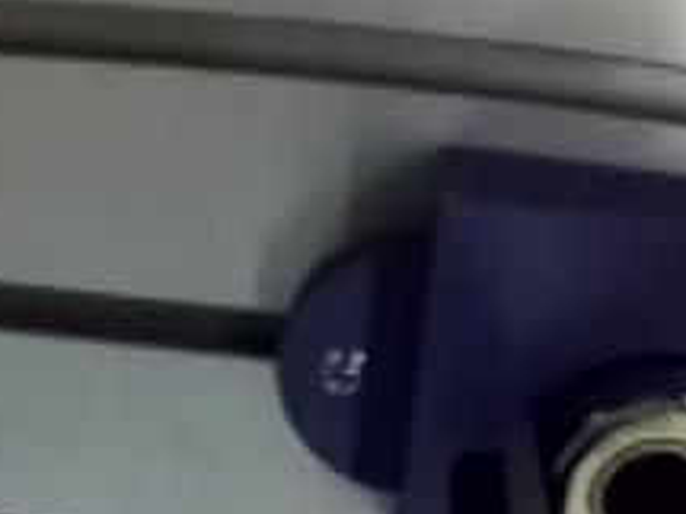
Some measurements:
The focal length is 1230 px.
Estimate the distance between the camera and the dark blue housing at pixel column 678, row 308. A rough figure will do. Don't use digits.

one hundred seventy-five millimetres

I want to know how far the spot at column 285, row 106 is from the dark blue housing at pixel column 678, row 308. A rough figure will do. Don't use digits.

sixty-eight millimetres

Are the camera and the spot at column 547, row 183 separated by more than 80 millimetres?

yes

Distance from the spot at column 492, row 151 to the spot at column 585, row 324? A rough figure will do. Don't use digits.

thirty-three millimetres

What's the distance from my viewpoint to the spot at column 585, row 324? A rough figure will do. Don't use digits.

one hundred seventy-seven millimetres

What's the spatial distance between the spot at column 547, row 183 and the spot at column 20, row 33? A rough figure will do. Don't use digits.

ninety millimetres

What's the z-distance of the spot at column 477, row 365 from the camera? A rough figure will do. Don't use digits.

one hundred eighty millimetres

